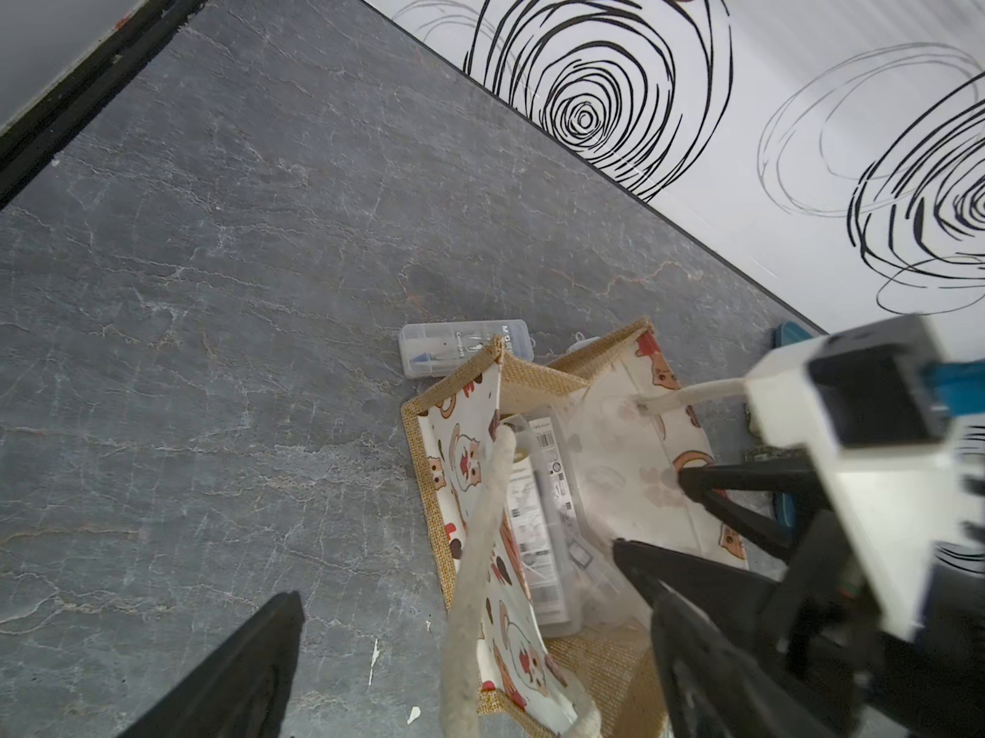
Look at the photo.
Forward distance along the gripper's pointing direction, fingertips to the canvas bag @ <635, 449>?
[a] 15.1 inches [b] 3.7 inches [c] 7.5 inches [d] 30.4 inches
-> [c] 7.5 inches
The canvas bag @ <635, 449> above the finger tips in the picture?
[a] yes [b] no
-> [a] yes
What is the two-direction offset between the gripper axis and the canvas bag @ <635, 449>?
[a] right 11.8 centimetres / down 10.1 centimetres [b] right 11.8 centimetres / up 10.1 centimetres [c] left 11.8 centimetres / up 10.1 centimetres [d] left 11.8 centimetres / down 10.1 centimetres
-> [a] right 11.8 centimetres / down 10.1 centimetres
